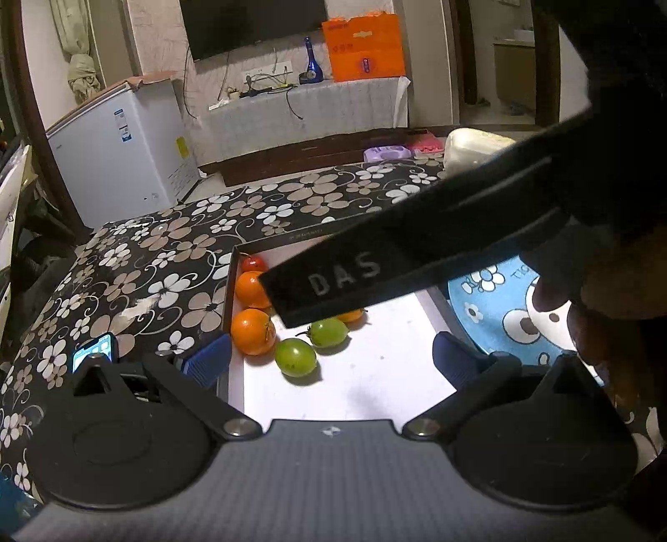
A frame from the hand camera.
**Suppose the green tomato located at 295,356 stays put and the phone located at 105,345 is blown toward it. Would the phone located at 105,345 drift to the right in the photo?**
yes

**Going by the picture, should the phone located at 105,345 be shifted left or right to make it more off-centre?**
left

